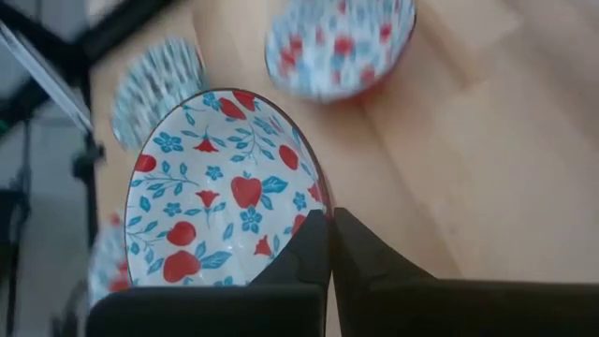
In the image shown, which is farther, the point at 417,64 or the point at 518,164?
the point at 417,64

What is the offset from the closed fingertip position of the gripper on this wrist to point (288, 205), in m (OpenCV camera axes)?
(-0.015, -0.001, 0.044)

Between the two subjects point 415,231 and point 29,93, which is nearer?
point 415,231

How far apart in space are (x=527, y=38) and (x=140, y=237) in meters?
0.30

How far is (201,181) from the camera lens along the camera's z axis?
17.1cm

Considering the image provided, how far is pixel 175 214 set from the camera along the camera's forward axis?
0.553 feet

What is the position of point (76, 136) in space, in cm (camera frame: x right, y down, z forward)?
(-32.1, -5.0, 43.7)

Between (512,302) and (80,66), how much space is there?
587 mm

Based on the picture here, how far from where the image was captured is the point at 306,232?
8.3cm

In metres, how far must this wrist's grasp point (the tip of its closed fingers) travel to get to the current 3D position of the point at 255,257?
0.07

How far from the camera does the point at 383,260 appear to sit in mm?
68

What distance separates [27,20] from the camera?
1.311 ft

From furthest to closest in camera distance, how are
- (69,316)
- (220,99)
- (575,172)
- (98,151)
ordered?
(98,151) → (69,316) → (575,172) → (220,99)

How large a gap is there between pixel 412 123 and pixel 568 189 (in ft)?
0.35

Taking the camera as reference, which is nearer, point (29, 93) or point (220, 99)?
point (220, 99)

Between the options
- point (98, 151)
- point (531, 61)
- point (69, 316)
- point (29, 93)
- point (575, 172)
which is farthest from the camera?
point (29, 93)

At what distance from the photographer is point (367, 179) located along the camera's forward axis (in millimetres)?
246

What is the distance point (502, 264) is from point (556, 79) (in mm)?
136

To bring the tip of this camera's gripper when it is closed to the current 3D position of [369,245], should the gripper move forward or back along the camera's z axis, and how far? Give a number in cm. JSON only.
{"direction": "back", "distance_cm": 3.3}

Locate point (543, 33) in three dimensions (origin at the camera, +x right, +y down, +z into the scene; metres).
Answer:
(0.183, -0.102, 0.223)

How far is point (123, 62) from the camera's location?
17.60 inches

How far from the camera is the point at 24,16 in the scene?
1.303ft

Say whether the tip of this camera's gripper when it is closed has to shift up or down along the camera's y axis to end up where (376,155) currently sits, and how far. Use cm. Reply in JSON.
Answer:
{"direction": "up", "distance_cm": 3.1}

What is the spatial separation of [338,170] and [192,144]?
0.435 ft

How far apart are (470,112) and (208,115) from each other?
192 millimetres

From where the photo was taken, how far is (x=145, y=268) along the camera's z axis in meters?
0.16

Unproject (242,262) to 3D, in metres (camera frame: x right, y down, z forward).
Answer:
(-0.029, 0.049, 0.161)
